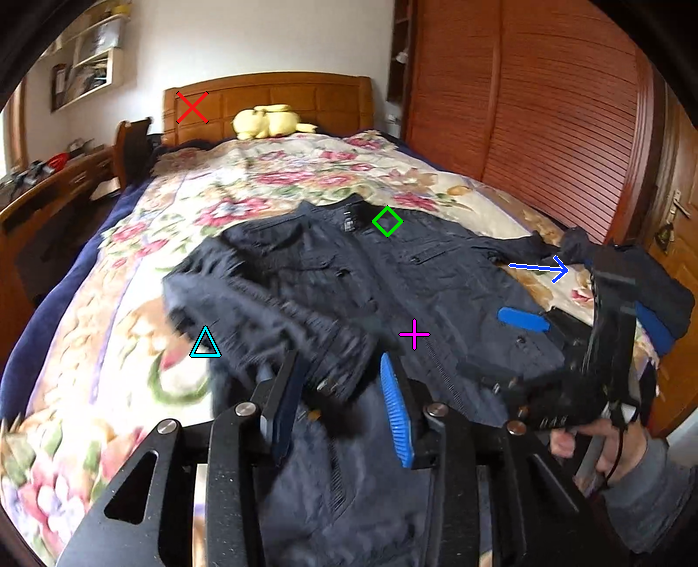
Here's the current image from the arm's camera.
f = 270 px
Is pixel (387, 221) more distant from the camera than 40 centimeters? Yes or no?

yes

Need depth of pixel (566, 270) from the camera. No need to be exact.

approximately 48 centimeters

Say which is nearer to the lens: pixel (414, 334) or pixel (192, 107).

pixel (414, 334)

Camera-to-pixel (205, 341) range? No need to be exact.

approximately 28 centimeters

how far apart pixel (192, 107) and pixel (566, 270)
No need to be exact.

approximately 190 centimeters

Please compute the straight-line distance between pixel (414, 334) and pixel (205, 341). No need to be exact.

approximately 25 centimeters

